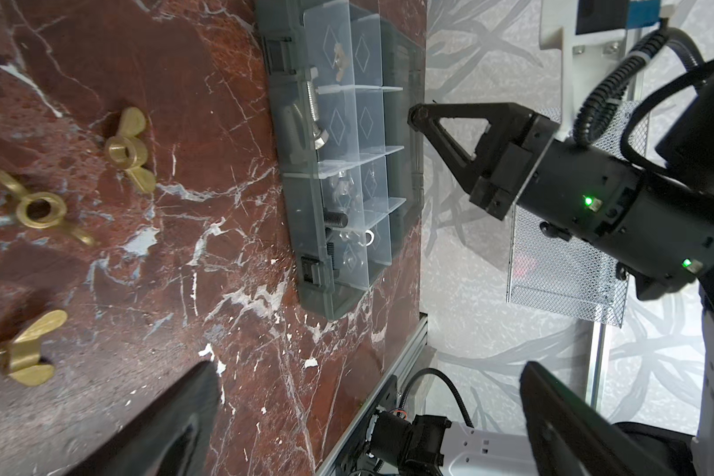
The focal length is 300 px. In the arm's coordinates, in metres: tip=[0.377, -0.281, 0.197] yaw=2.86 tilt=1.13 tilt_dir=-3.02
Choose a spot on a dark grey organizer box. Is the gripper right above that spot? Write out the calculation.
Dark grey organizer box: pixel (315, 306)
Where the gripper would land: (101, 285)
Gap right in the picture ~ 0.166 m
Gap up in the picture ~ -0.071 m
Picture right, in the arm's axes = (cos(yaw), sin(yaw)) = (cos(2.86), sin(2.86)) = (-0.961, 0.278)
Picture up, in the arm's axes = (-sin(yaw), cos(yaw)) = (-0.278, -0.961)
Move = gap right * picture right + gap up * picture up = 0.166 * (-0.961, 0.278) + (-0.071) * (-0.278, -0.961) = (-0.140, 0.114) m
New position = tip + move = (0.377, -0.281) + (-0.140, 0.114) = (0.237, -0.167) m
Distance to move = sqrt((-0.140)**2 + 0.114**2) = 0.181 m
Lined up (within 0.02 m)? 0.181 >= 0.02, so no
